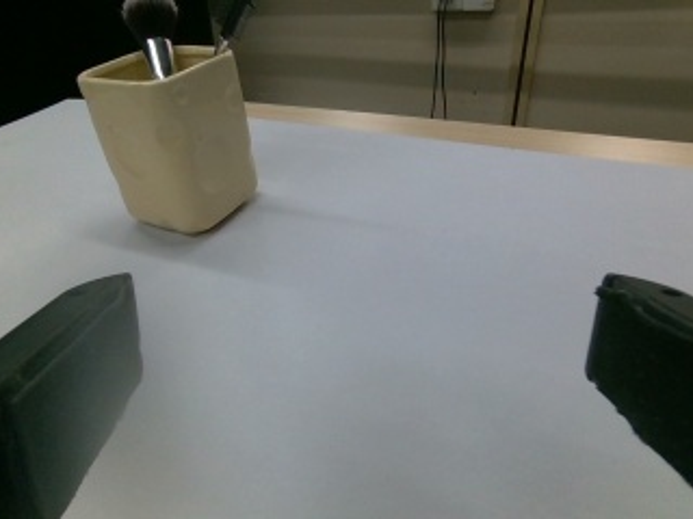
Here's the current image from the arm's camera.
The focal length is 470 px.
(1) Can you tell how far the spot at (514, 158) is from the camera?
Solution: roughly 38.7 centimetres
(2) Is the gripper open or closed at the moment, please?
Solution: It is open.
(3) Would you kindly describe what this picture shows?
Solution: A cream-coloured holder with a makeup brush and another dark item in it stands on a white table, with two dark gripper fingers at the sides of the view.
(4) distance camera the spot at (533, 459)
Solution: roughly 18.4 centimetres
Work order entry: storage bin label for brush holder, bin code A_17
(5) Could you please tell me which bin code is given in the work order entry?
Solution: Bin code A_17
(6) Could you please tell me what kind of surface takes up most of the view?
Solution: It is a smooth, plain white tabletop with a light wood-coloured edge at the back.
(7) Work out how far the cup at (174, 135) is from the camera's viewpoint.
Solution: roughly 27.7 centimetres
